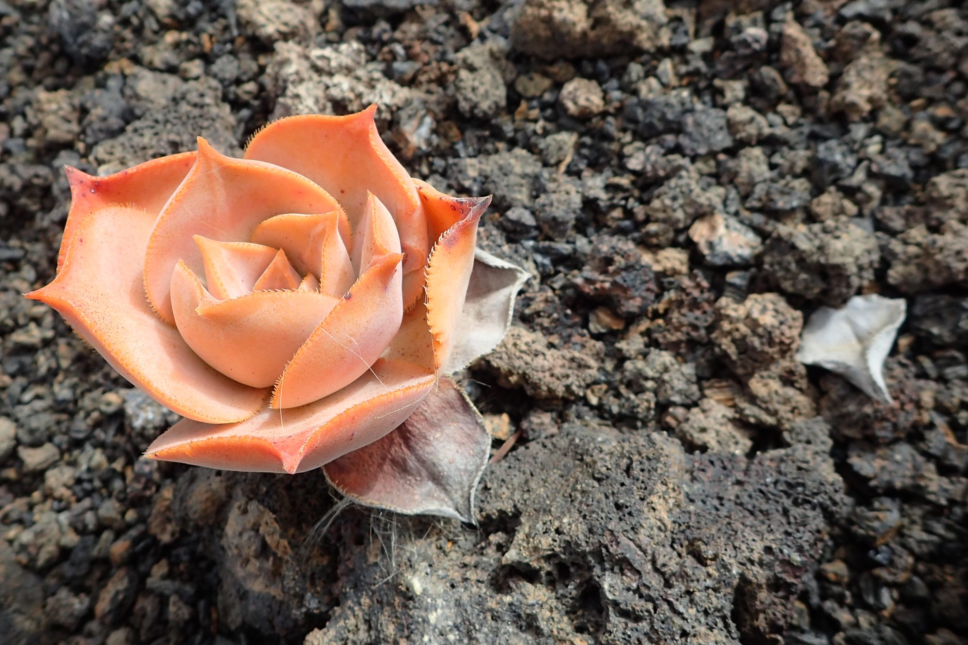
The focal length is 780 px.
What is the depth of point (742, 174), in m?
0.179
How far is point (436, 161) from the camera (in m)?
0.190
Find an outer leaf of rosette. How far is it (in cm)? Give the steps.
Pixel: (303, 425)
Opposite edges: (146, 455), (436, 380)
Span in the image = sqrt((436 - 146)^2 + (455 - 380)^2) = 300 px
Actual span ≈ 4.6 cm
Depth = focal length * actual span / span in the image = 780 * 4.6 / 300 = 12.0 cm
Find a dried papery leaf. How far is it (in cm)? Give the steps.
Pixel: (422, 461)
Opposite edges: (347, 496), (486, 428)
Span in the image = sqrt((486 - 347)^2 + (496 - 428)^2) = 155 px
Actual span ≈ 2.8 cm
Depth = focal length * actual span / span in the image = 780 * 2.8 / 155 = 14.1 cm
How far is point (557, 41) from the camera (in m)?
0.188
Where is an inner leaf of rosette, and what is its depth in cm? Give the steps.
Pixel: (294, 304)
Opposite edges: (177, 324), (400, 281)
Span in the image = sqrt((400 - 177)^2 + (324 - 281)^2) = 227 px
Actual span ≈ 3.7 cm
Depth = focal length * actual span / span in the image = 780 * 3.7 / 227 = 12.7 cm
